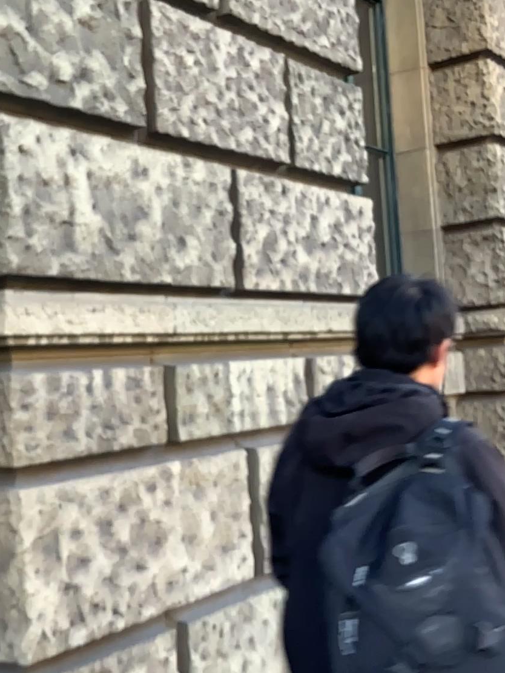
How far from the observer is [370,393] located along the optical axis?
1.93 meters

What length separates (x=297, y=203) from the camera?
3.88 m

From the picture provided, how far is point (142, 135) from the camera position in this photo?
310 cm

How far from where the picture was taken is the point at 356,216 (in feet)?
14.1

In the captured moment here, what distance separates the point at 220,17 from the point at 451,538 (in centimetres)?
241

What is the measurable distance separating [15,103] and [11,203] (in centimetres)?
29

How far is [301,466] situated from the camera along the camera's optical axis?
1.95 metres

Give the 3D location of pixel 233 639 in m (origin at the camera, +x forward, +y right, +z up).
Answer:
(3.30, -0.06, -1.01)

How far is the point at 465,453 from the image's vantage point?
1855 mm

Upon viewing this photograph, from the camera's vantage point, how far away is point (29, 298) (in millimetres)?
2702

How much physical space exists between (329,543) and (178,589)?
142cm

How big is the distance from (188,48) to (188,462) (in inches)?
55.8

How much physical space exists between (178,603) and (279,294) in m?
1.20

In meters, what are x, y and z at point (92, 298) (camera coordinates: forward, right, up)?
(2.88, -0.47, 0.11)

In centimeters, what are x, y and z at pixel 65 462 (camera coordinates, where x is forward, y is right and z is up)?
(284, -54, -37)

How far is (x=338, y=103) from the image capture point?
4.27m

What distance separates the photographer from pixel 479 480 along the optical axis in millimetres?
1828
